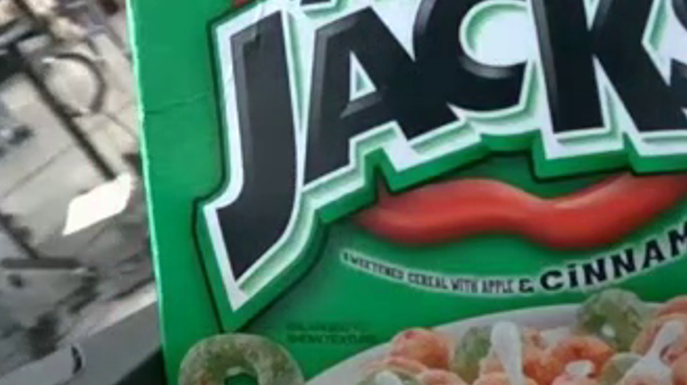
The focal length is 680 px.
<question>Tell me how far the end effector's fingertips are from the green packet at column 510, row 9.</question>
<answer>5.4 cm from the fingertips.</answer>
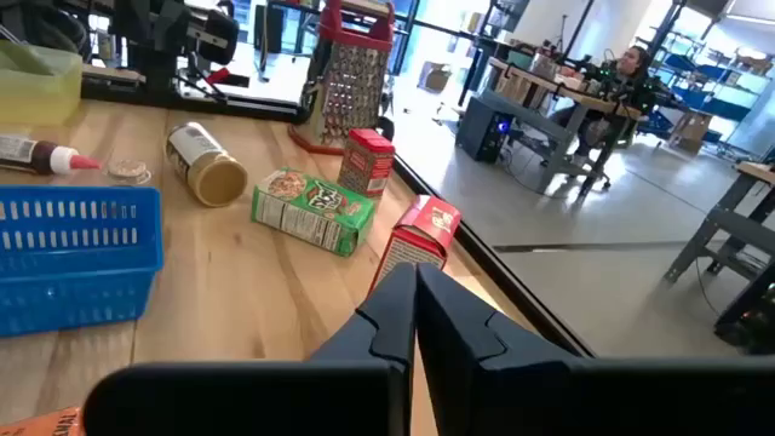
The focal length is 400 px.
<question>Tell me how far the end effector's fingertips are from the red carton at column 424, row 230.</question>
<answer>15.6 cm from the fingertips.</answer>
